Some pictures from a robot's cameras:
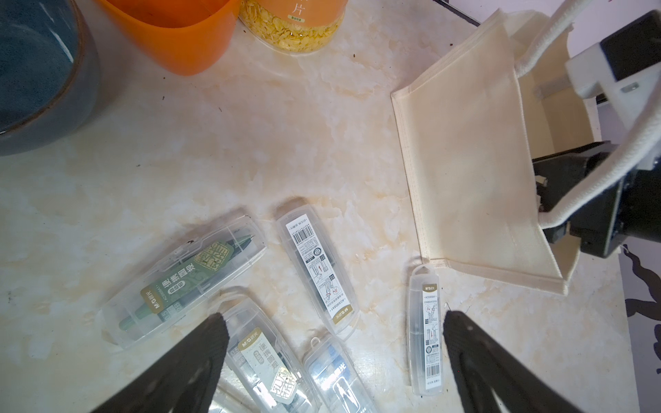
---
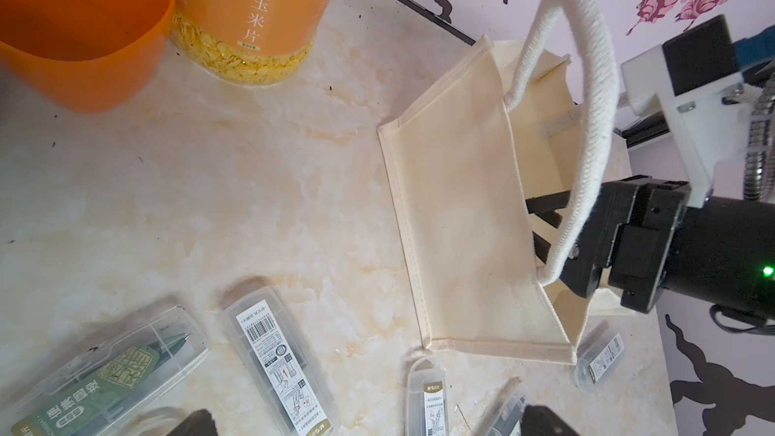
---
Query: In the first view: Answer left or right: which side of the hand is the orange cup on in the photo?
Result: Left.
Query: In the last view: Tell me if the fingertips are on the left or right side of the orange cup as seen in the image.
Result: Right.
